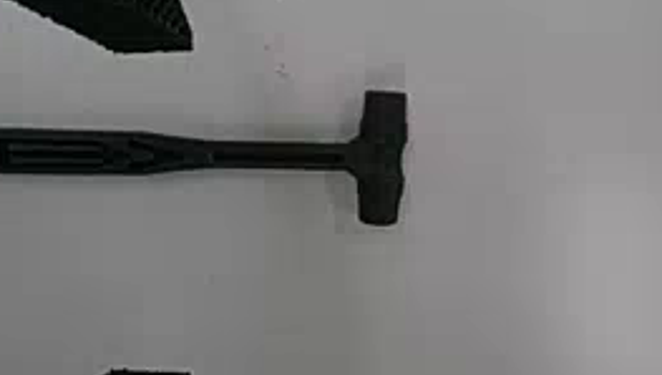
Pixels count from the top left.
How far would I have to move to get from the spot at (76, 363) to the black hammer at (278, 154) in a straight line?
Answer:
Approx. 15.3cm.
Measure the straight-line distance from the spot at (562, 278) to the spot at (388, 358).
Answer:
Approx. 12.6cm.
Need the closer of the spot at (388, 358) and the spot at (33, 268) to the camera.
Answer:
The spot at (33, 268).
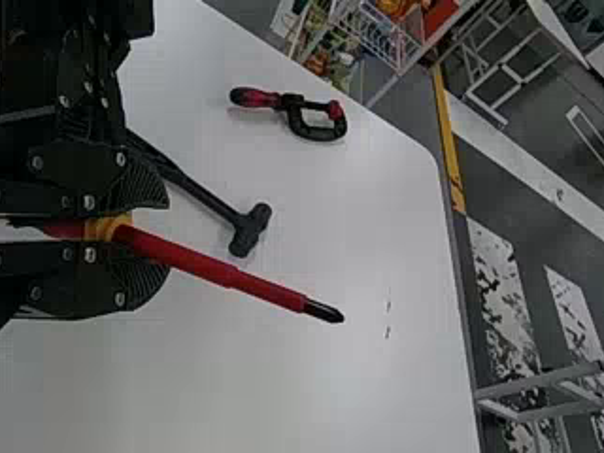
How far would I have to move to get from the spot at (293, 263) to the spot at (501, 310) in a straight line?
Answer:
Approx. 193.2cm.
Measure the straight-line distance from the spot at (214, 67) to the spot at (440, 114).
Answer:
Approx. 270.1cm.
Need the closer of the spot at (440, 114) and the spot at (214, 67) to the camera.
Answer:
The spot at (214, 67).
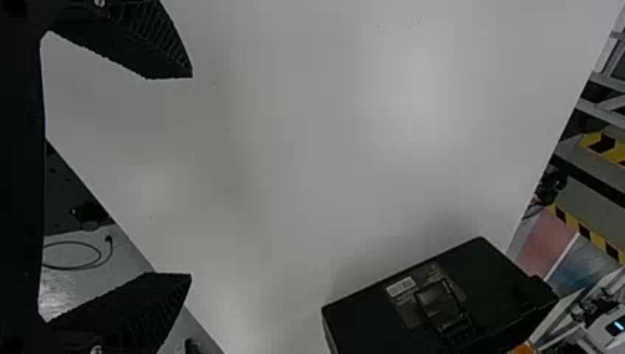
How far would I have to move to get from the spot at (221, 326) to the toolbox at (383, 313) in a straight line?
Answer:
Approx. 24.4cm.
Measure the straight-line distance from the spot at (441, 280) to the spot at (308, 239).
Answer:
Approx. 25.0cm.
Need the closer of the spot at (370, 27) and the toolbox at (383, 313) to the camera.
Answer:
The spot at (370, 27).
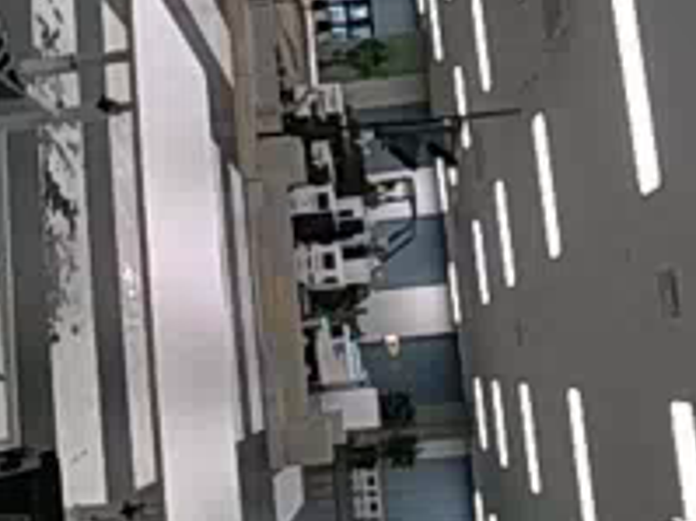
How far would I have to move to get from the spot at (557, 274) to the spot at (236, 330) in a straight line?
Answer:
Approx. 287.4cm.
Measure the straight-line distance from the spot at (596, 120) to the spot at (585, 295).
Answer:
Approx. 133.9cm.
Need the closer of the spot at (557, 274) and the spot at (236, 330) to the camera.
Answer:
The spot at (236, 330).
